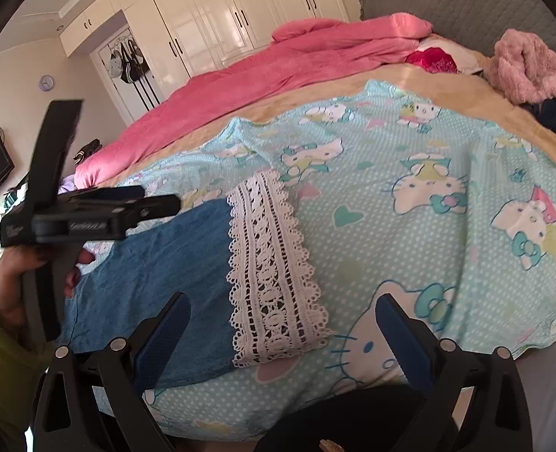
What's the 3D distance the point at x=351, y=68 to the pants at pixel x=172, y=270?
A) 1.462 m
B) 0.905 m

B) 0.905 m

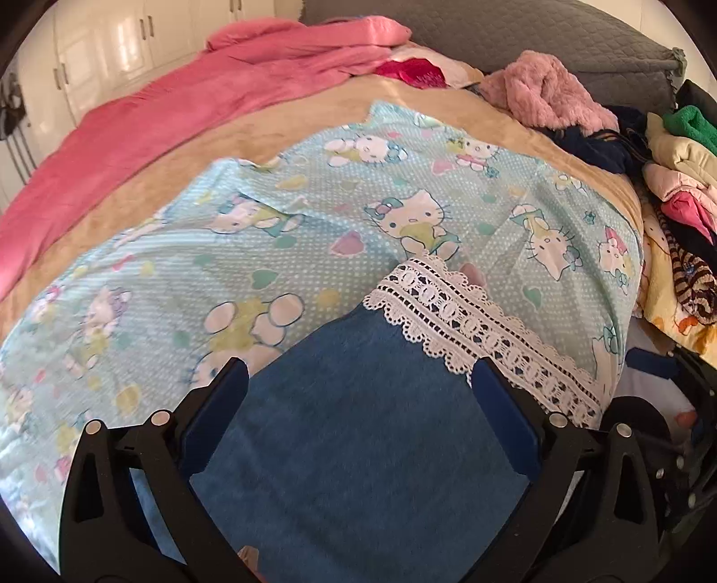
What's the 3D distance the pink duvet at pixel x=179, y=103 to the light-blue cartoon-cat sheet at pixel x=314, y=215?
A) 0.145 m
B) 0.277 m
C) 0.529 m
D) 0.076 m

C) 0.529 m

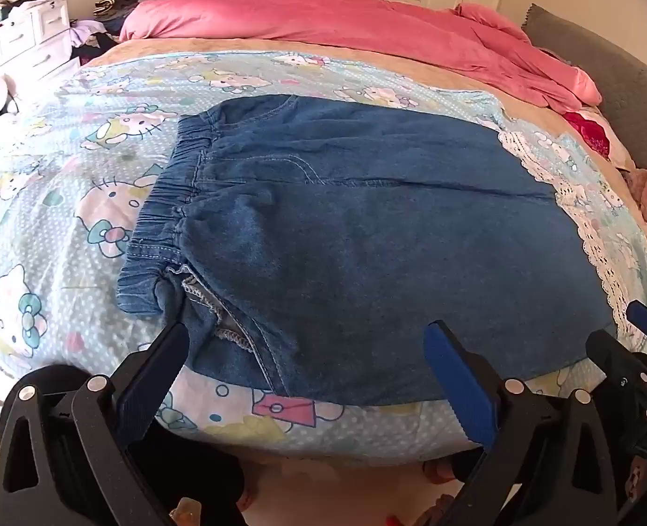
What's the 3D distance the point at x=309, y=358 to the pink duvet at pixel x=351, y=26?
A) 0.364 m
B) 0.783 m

B) 0.783 m

